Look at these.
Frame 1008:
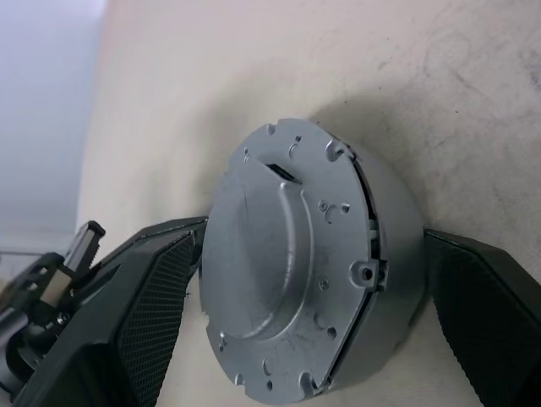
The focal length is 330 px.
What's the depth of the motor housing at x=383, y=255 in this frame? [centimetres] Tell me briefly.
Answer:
About 7.8 cm.
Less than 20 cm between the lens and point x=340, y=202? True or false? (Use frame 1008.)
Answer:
true
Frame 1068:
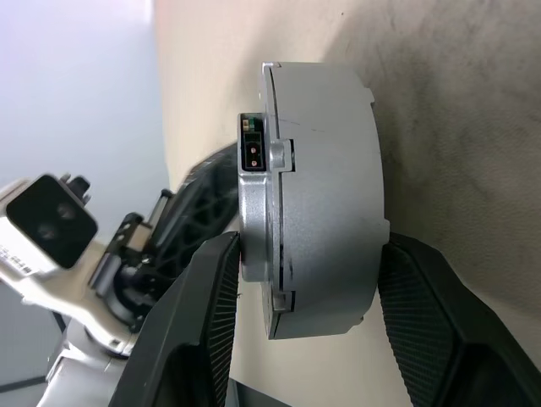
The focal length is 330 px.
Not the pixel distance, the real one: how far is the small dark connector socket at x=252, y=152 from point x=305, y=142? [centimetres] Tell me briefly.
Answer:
Straight line: 2.0 cm.
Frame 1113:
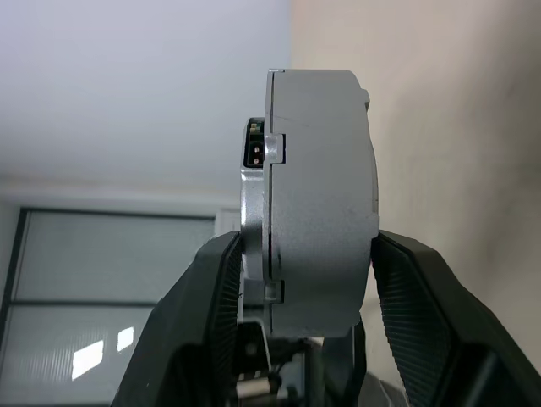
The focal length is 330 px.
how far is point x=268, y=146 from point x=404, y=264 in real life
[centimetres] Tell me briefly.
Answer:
Roughly 4.7 cm.
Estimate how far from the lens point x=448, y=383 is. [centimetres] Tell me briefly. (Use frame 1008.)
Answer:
Approximately 8.9 cm.
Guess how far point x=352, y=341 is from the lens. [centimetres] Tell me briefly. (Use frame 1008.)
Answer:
Around 7.9 cm.
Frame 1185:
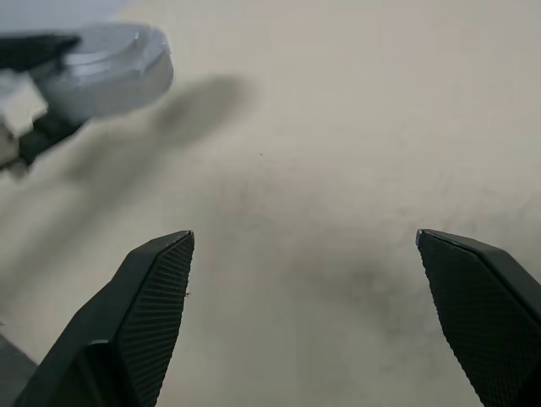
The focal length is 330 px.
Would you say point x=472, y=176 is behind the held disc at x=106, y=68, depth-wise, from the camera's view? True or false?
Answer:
false
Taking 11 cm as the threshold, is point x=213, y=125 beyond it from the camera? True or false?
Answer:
true
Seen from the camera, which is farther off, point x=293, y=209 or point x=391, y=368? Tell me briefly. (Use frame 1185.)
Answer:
Point x=293, y=209 lies farther out.
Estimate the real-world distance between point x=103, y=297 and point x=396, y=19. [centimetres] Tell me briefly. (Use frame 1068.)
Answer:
16.5 cm
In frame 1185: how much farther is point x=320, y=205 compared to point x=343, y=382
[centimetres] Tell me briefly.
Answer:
6.3 cm behind.
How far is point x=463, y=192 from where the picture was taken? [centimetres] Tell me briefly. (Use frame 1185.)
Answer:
Maybe 16.8 cm.
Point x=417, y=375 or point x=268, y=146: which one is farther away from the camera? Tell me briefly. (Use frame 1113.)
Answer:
Point x=268, y=146 is further away.
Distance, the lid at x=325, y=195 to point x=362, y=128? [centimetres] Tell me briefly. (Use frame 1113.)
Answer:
Approximately 2.5 cm.
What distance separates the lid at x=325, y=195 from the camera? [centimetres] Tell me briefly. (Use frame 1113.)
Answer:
That's 9.1 cm.
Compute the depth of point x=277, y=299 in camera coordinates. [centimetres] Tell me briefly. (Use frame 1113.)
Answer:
The camera is 9.2 cm from point x=277, y=299.
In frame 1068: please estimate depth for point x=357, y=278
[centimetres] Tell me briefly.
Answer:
Around 8.3 cm.
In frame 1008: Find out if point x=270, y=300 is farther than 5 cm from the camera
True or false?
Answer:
true
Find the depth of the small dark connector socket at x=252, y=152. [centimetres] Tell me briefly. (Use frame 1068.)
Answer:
9.6 cm.
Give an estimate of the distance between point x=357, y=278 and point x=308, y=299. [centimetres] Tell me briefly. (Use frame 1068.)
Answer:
1.3 cm or so.
